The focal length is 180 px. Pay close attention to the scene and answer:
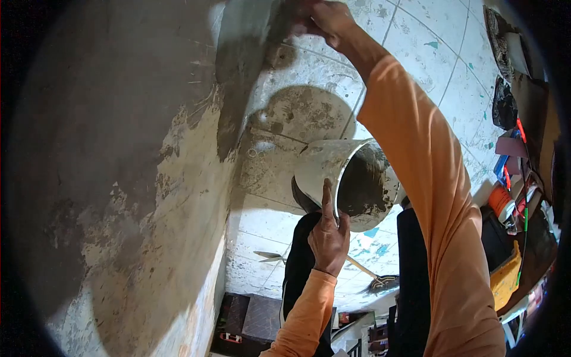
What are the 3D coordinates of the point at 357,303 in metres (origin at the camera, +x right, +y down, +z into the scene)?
(0.799, 1.379, 1.648)

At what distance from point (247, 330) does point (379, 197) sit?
1.857 meters

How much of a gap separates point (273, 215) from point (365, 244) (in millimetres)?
561

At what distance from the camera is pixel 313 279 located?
333mm

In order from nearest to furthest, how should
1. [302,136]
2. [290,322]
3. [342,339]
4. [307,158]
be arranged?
1. [290,322]
2. [307,158]
3. [302,136]
4. [342,339]

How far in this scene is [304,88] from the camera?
516mm

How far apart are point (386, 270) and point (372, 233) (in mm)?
686

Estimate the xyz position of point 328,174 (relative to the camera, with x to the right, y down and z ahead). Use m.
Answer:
(0.091, -0.016, 0.394)

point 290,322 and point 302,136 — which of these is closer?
point 290,322

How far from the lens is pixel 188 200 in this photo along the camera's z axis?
0.278m

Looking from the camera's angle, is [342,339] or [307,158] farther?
[342,339]

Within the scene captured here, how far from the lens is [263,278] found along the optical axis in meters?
1.365

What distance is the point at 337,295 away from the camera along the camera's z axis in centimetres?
151.2

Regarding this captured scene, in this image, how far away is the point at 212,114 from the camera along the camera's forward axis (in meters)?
0.273

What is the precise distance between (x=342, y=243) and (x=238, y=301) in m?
1.851

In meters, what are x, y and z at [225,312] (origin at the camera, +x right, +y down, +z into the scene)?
(-0.671, 1.407, 1.544)

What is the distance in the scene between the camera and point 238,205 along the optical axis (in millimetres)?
840

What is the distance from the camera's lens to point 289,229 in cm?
90.0

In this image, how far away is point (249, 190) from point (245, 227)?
0.922ft

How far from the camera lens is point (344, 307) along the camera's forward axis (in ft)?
5.807

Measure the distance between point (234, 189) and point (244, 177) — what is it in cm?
8.1

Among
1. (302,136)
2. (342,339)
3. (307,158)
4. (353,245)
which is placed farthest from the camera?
(342,339)
